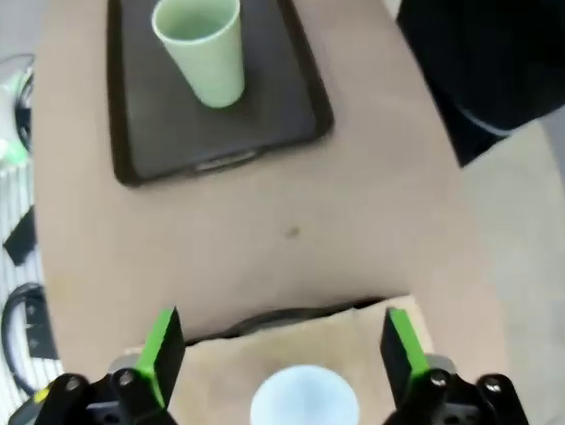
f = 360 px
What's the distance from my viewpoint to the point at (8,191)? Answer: 59.9cm
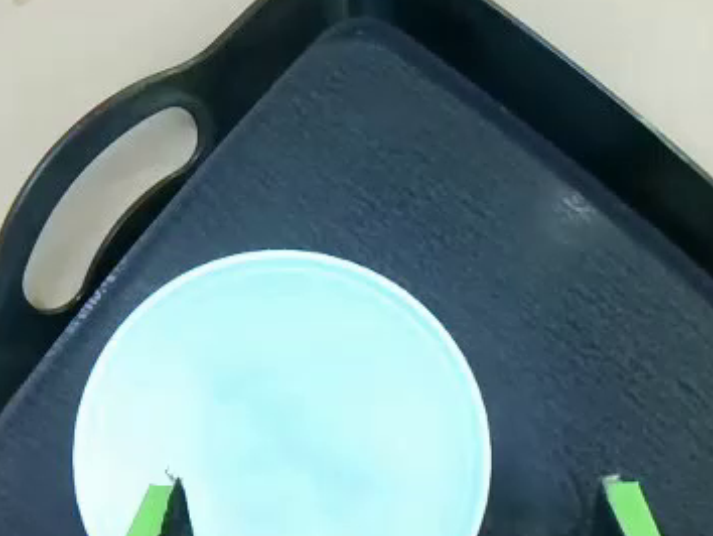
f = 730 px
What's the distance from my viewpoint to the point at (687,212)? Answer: 25.9cm
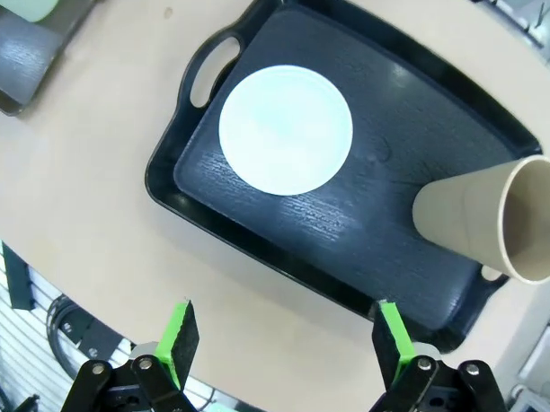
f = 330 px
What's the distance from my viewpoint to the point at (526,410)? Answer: 109.0cm
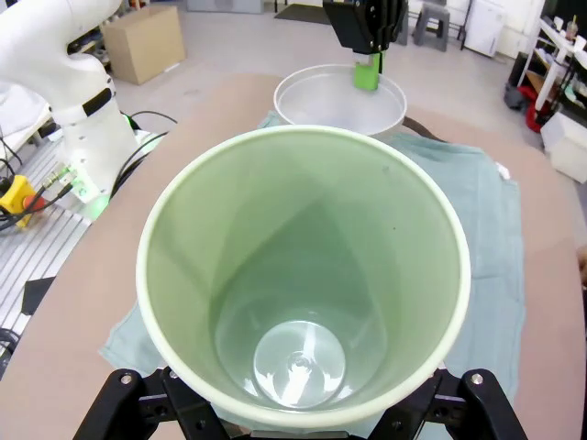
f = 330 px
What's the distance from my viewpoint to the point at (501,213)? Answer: 35.7cm
